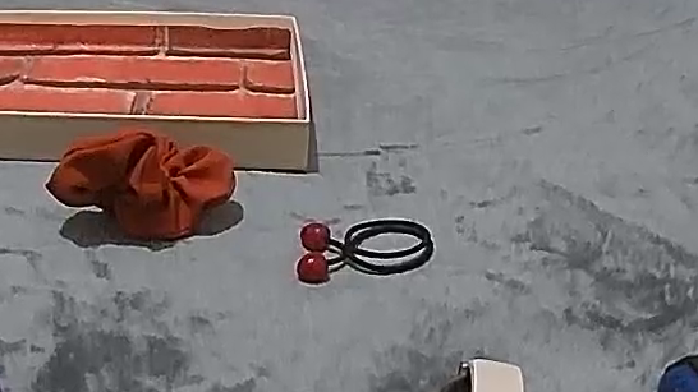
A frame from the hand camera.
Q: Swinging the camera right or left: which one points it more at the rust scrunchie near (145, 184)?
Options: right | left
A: left
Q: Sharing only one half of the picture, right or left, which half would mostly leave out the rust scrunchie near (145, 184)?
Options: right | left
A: right
